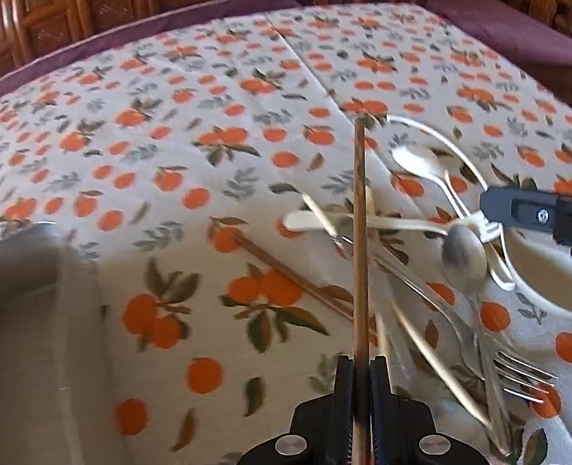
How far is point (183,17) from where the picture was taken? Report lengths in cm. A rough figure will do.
I'd estimate 96 centimetres.
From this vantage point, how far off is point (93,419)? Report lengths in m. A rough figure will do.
That's 0.15 metres.
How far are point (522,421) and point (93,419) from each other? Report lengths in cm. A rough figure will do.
It's about 22 centimetres.
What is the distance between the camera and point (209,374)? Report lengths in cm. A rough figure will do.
It's about 20 centimetres away.
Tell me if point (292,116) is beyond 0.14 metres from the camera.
Yep
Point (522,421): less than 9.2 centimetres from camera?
Nope
